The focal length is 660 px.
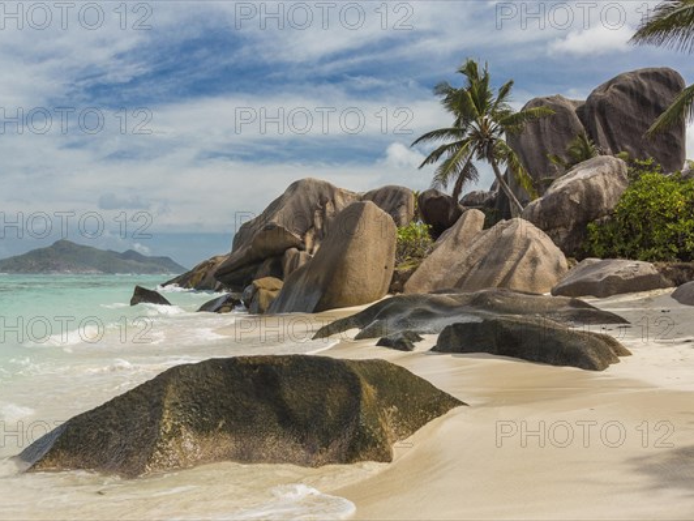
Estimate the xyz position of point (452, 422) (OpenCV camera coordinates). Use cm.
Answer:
(59, 92, 372)

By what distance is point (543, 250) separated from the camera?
15.0m

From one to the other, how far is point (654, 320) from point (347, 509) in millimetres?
7002

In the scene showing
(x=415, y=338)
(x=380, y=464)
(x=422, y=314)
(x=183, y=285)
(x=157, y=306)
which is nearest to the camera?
(x=380, y=464)

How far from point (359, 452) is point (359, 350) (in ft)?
14.3

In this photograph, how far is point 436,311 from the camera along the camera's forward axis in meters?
9.10

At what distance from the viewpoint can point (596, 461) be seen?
2.81 m

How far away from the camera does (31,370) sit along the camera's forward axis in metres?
7.86

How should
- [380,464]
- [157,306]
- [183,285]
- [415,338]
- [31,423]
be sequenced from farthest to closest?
[183,285]
[157,306]
[415,338]
[31,423]
[380,464]

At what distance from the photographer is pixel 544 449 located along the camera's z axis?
3.09 metres

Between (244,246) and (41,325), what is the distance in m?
11.5

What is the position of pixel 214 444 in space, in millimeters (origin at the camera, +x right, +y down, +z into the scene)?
(-685, 952, 3426)

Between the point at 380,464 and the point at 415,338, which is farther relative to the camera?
the point at 415,338

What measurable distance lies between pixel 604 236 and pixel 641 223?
122 centimetres

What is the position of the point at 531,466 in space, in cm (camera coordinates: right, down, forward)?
(80, 90, 284)

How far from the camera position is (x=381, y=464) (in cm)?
317

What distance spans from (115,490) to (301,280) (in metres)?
13.1

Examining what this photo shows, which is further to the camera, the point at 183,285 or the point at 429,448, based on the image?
the point at 183,285

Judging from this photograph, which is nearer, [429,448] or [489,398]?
[429,448]

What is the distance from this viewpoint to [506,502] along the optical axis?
8.09 feet

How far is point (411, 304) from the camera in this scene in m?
9.65

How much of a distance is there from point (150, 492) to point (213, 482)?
277mm

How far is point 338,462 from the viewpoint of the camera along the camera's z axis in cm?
321
